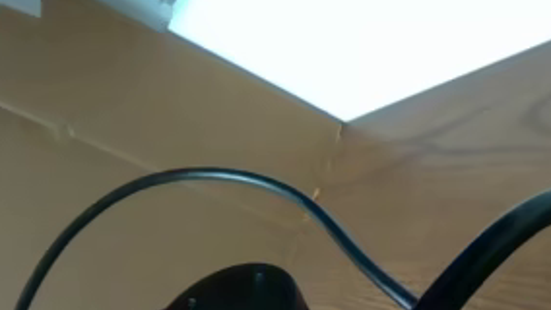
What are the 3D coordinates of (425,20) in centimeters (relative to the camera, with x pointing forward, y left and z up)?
(78.0, -18.8, 16.7)

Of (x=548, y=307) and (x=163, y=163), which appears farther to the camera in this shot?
(x=163, y=163)

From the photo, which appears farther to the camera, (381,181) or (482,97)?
(381,181)

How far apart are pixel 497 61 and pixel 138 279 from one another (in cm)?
64.0

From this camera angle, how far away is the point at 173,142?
1.08m

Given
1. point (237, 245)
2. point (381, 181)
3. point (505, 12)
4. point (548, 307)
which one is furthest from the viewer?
point (237, 245)

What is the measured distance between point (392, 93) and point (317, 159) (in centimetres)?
21.8

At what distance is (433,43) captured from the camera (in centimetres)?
81.6

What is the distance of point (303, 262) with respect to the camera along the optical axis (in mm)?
1053

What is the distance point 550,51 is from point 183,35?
637 millimetres

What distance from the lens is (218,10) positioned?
3.292ft

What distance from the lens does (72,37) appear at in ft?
3.47

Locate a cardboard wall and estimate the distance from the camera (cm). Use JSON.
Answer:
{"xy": [30, 154], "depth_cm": 101.3}

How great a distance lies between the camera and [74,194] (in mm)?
1024

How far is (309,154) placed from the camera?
1.15m

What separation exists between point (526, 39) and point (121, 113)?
64.3cm

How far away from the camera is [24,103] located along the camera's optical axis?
1023 mm

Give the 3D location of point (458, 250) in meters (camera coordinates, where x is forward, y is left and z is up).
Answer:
(0.673, -0.203, -0.106)
